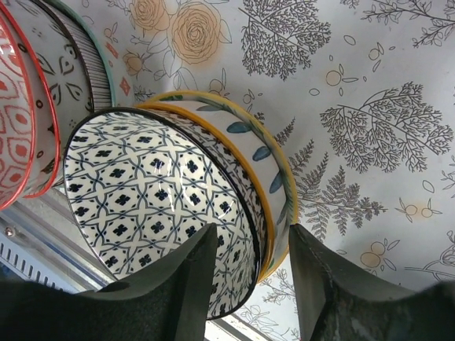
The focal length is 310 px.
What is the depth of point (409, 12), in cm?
16.7
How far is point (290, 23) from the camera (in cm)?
18.8
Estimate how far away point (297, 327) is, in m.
0.241
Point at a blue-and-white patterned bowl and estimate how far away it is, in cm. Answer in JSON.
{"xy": [144, 188], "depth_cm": 19.3}
